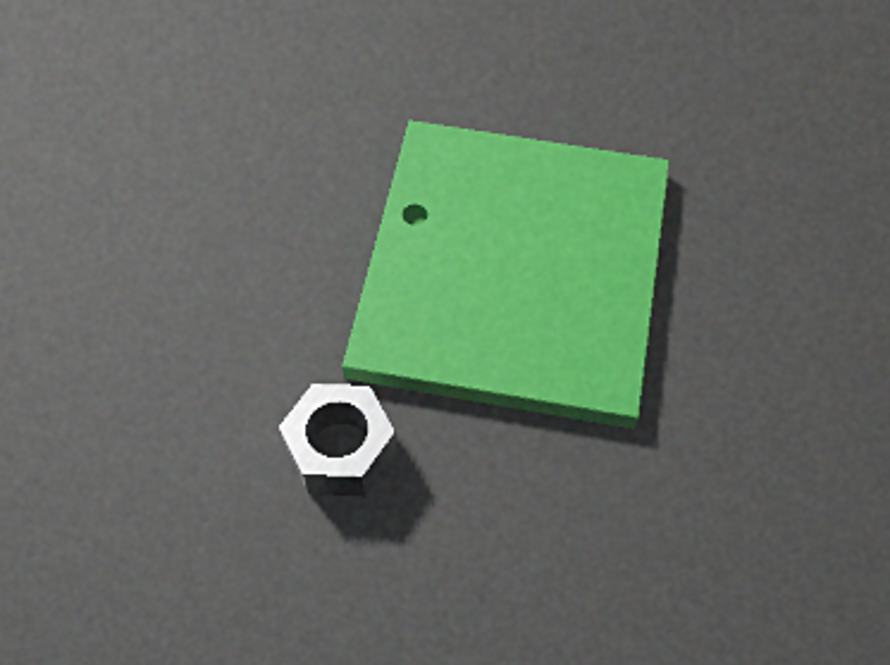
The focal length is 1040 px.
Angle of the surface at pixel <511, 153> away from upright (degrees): 90 degrees
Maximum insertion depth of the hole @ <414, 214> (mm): 5 millimetres
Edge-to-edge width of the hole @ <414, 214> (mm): 12 millimetres
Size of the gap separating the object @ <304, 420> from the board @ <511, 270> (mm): 12 millimetres
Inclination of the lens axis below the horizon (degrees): 59 degrees
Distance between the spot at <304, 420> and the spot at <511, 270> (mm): 114 millimetres
